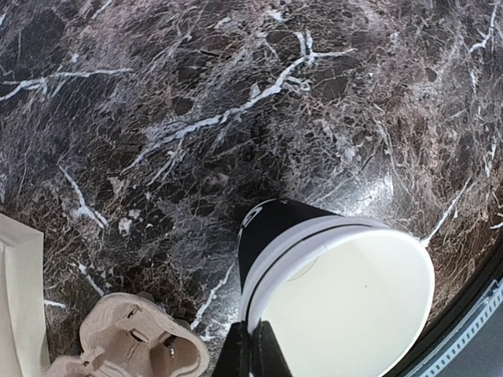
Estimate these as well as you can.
[INFO] vertical error from the gripper axis to the brown pulp cup carrier, wrist view: down 13.6 cm
[INFO] the brown pulp cup carrier sideways distance from gripper: left 11.5 cm
[INFO] forward gap from the jaw tips along the gripper's axis to the brown pulp cup carrier: 7.8 cm
